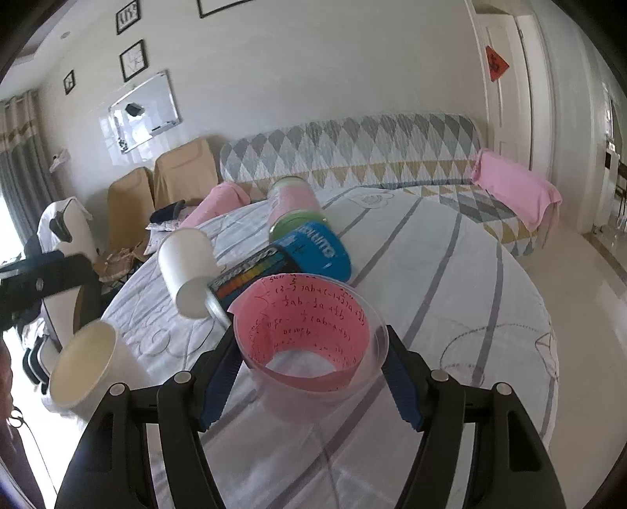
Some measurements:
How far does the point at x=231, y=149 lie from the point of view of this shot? Around 122.6cm.
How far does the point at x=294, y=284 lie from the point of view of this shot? Around 12.5cm.
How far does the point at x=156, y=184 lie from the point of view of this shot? Around 134.8cm.
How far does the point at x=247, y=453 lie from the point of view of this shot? Around 11.4cm.
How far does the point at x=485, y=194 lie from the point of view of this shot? Around 100.2cm.
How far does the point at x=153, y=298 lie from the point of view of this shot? Around 26.7cm.
